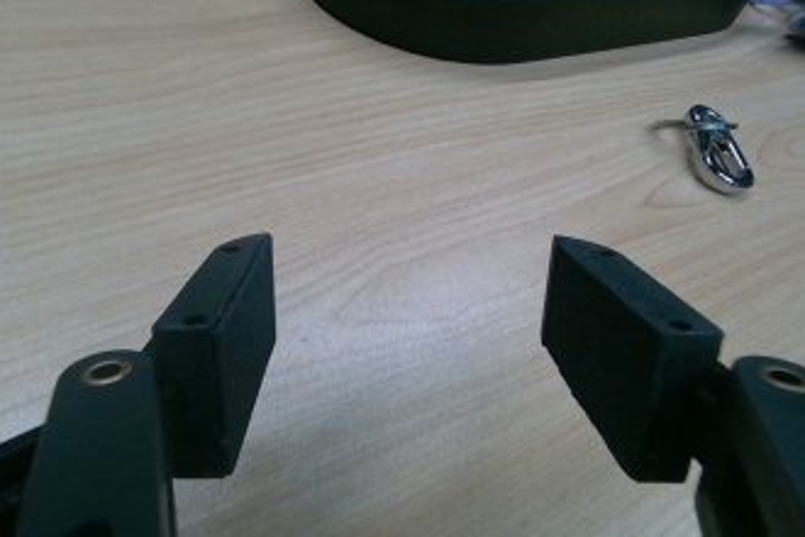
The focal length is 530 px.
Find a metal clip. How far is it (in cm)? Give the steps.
Pixel: (720, 169)
Opposite edges: (687, 118), (748, 186)
Size in the image = √((748 − 687)² + (186 − 118)²) = 91 px
Real size ≈ 3.7 cm
Distance from the camera = focal length × real size ÷ size in the image = 530 × 3.7 ÷ 91 = 21.5 cm
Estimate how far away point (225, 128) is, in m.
0.18
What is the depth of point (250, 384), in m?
0.08
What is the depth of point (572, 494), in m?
0.12
